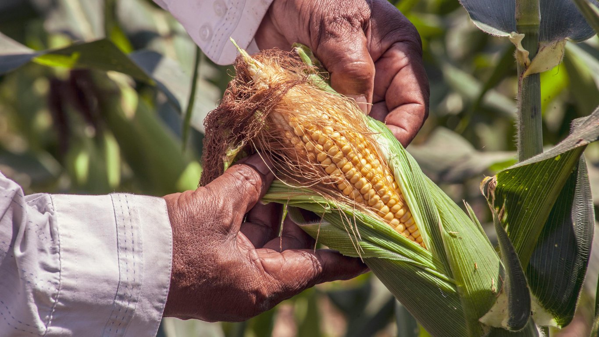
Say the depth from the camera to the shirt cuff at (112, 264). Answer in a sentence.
The depth is 0.480 m.

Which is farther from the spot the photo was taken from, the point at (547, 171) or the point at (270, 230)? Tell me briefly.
Looks like the point at (270, 230).

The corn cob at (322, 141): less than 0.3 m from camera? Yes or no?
no

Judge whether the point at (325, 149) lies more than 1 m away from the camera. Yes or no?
no

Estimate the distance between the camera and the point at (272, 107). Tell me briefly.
0.558 m from the camera.

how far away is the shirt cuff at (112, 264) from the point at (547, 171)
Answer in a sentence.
They're about 0.255 m apart.

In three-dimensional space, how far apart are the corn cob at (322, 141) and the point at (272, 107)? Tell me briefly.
Roughly 0.040 m.

